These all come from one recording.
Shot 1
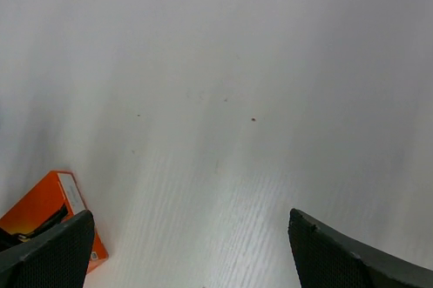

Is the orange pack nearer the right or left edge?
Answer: left
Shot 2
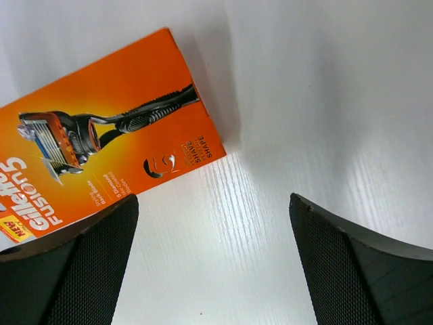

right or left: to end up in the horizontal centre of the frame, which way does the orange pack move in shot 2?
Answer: right
